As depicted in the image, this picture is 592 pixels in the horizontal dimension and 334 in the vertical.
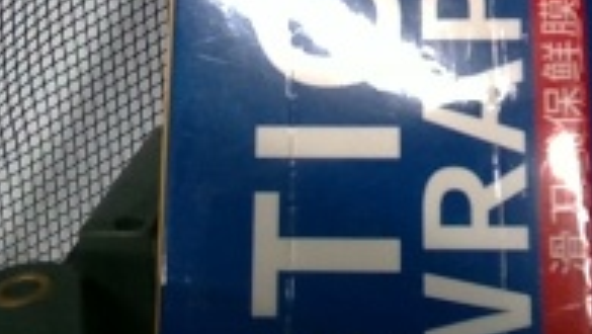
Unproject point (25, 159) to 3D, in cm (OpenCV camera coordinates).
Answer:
(-8.1, -0.3, 20.5)

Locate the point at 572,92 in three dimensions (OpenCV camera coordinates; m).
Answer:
(0.027, -0.007, 0.062)

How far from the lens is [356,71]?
64 millimetres

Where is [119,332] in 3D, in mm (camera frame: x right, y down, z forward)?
(-19, 18, 74)

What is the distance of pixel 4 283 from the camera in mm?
70

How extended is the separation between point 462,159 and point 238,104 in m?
0.022

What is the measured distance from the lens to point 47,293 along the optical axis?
69 millimetres

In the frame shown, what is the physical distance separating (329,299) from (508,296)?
1.7cm

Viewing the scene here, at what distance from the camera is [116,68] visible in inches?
7.73

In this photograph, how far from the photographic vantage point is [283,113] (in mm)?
64

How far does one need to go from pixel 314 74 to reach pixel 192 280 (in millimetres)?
23

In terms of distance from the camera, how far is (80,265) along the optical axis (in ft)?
0.240

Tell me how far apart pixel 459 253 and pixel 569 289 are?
1.1 centimetres

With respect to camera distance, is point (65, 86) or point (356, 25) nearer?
point (356, 25)

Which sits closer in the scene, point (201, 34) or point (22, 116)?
point (201, 34)

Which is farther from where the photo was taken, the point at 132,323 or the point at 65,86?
the point at 65,86

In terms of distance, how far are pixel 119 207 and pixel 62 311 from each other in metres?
0.016

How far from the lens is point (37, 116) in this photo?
0.668 ft

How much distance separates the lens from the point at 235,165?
0.065m

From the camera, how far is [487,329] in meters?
0.062
